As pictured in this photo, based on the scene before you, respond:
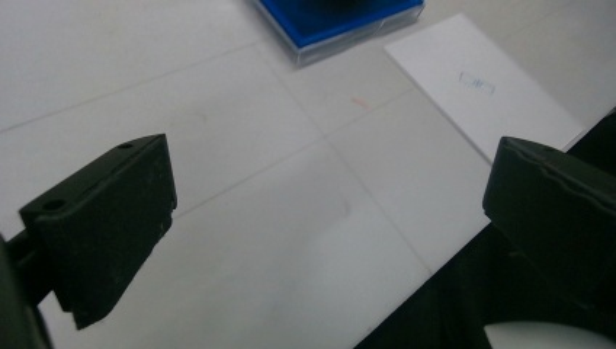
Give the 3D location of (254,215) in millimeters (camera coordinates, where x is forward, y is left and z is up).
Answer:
(178, 30, -23)

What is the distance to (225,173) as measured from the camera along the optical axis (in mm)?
186

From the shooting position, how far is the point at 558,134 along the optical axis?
25.4 centimetres

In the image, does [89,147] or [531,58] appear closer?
[89,147]

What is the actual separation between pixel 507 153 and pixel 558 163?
0.01 meters

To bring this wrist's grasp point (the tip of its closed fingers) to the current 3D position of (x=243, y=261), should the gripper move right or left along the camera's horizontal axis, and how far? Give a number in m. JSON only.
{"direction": "left", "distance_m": 0.039}

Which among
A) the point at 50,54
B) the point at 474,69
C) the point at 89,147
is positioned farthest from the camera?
the point at 474,69

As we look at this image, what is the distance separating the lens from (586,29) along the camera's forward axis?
33.0 cm

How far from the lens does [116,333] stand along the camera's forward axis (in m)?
0.14

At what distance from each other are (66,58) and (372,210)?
0.709 feet

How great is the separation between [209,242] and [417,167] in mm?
140

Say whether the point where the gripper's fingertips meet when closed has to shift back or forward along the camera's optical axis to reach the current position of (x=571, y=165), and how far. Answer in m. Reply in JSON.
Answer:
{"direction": "back", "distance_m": 0.036}

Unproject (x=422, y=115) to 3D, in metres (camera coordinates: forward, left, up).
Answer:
(0.234, -0.085, 0.044)

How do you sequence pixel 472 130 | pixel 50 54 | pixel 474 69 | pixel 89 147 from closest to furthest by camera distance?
1. pixel 89 147
2. pixel 50 54
3. pixel 472 130
4. pixel 474 69

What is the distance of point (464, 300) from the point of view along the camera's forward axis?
18.3 cm

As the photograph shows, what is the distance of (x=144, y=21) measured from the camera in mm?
225

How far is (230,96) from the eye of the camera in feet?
0.69

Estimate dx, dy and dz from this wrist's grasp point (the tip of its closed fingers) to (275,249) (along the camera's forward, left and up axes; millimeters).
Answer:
(64, 23, -45)

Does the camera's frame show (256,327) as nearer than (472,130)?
Yes

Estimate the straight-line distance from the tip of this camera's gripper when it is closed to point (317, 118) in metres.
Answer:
0.11

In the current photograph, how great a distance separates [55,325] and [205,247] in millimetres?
69

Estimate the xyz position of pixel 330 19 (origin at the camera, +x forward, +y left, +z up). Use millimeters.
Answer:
(240, -17, 118)

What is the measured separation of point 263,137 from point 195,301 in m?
0.10

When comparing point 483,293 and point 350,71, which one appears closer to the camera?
point 483,293

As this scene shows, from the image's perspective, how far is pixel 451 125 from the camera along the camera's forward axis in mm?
235

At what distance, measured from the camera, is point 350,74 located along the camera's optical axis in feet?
0.78

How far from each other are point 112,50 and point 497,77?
0.30 meters
